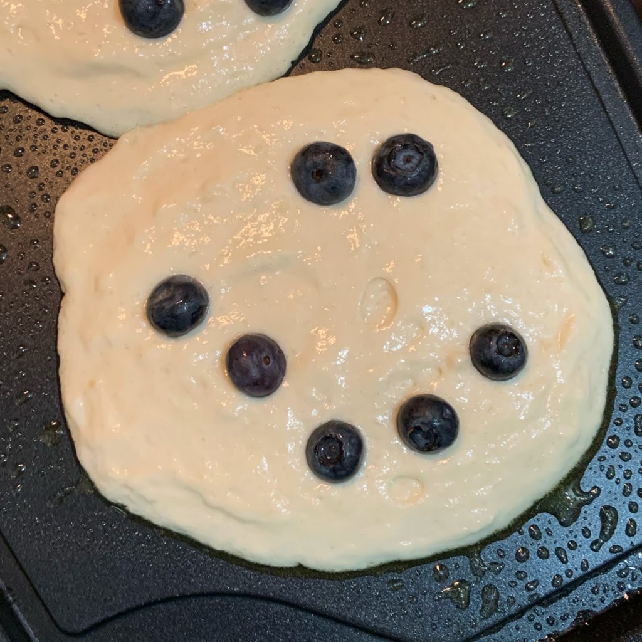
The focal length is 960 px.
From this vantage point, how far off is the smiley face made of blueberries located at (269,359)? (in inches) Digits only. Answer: 8.9
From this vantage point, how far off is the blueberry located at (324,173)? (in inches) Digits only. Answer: 8.9
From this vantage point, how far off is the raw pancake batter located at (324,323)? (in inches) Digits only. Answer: 9.1
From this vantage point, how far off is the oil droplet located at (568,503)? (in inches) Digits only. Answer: 9.6
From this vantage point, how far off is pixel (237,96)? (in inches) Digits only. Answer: 9.6
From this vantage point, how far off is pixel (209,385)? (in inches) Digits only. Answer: 9.1
